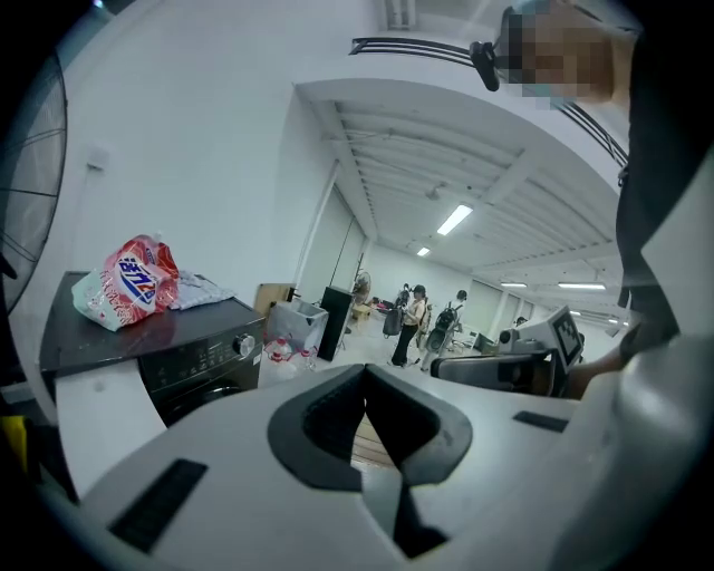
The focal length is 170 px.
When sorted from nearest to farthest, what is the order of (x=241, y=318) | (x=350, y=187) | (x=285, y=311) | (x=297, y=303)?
(x=241, y=318)
(x=285, y=311)
(x=297, y=303)
(x=350, y=187)

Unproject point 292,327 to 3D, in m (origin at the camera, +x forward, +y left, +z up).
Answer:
(1.566, 0.661, -0.422)

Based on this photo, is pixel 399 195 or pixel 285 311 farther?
pixel 399 195

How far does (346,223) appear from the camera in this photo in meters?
3.40

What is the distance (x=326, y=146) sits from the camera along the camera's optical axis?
5.276ft

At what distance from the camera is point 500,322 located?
4.25 metres

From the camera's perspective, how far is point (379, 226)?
4576mm

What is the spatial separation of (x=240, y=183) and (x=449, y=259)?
5.09 m

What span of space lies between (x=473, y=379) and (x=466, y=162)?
7.324 feet

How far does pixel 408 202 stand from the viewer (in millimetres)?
2830

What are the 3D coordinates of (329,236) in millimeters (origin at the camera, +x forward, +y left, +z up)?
(2857, 529, 840)

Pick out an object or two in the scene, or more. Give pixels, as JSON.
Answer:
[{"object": "machine", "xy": [201, 357]}]

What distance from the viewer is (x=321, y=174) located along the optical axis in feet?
5.76

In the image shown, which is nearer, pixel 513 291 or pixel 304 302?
pixel 304 302

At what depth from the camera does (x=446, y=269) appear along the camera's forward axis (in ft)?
15.46

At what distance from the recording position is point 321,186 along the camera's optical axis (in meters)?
1.87

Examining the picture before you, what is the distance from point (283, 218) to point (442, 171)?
6.363 ft

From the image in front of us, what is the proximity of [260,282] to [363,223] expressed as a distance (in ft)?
11.11
